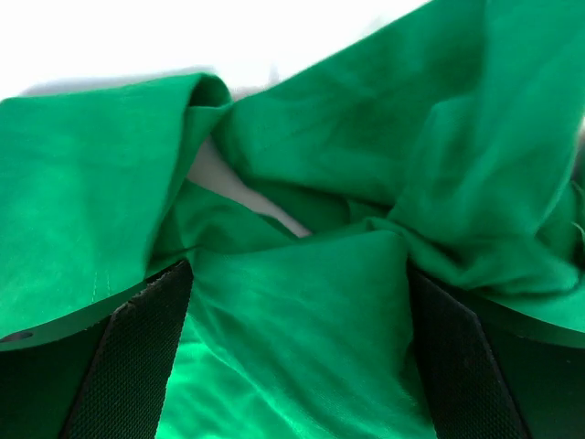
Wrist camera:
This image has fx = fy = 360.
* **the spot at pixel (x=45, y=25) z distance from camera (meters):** 0.132
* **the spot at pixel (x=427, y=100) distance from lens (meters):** 0.116
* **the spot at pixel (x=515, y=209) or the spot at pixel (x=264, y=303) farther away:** spot at pixel (x=264, y=303)
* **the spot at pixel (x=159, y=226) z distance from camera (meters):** 0.132
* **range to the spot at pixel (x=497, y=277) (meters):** 0.105
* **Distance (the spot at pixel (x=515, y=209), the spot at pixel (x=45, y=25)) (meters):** 0.174
